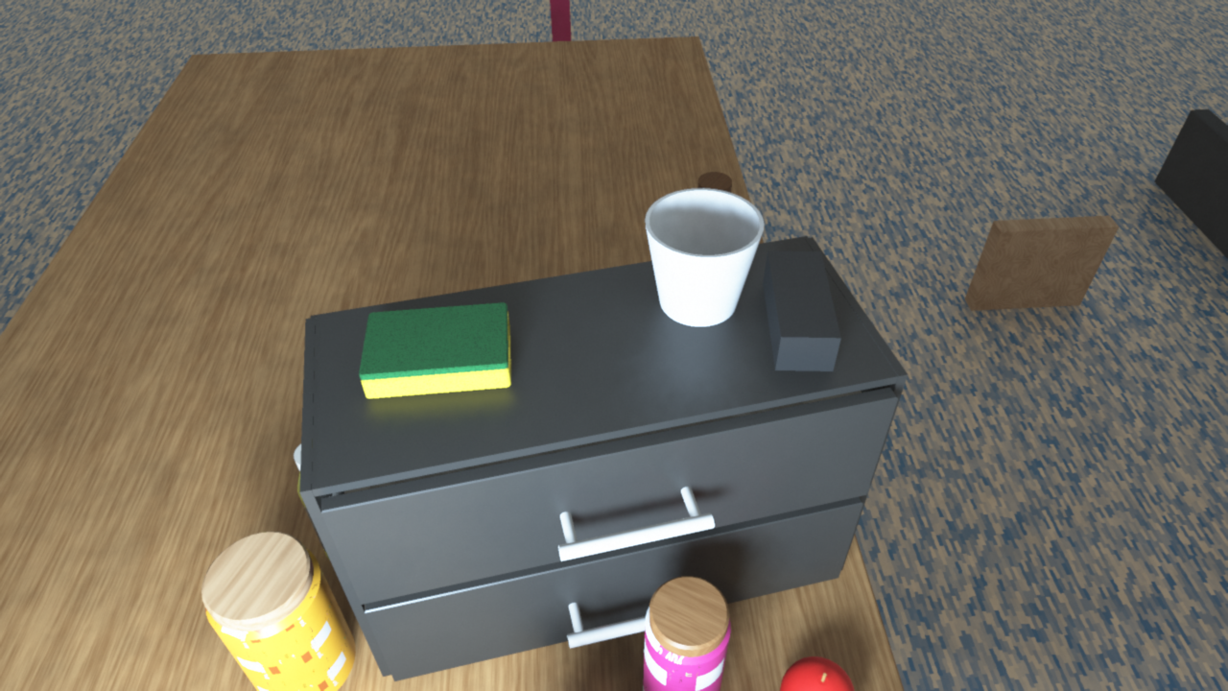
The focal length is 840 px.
is the point at (1173,471) more distant from the lens than the sponge near (436,350)
(a) No
(b) Yes
(b) Yes
Work out how far the jar near (278,614) is from the camera's viewpoint.
(a) 131.0 cm
(b) 89.8 cm
(c) 61.5 cm
(c) 61.5 cm
What's farther from the viewpoint: the point at (1209,374) or the cup near (701,232)?
(a) the cup near (701,232)
(b) the point at (1209,374)
(b) the point at (1209,374)
I'd like to know which is nearer the camera: the point at (200,565) or the point at (559,602).
(a) the point at (559,602)
(b) the point at (200,565)
(a) the point at (559,602)
